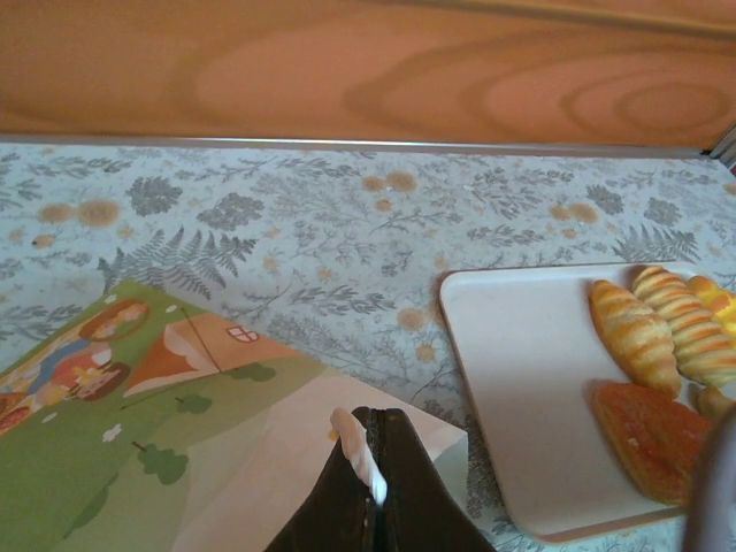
If you cut the picture in two and binned the half with the croissant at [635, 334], which half, left or right, did you bin? Answer in JSON. Answer: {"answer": "right"}
If the croissant were pushed directly away from the centre of the photo, which way would it move in the image, left or right? Answer in JSON. Answer: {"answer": "right"}
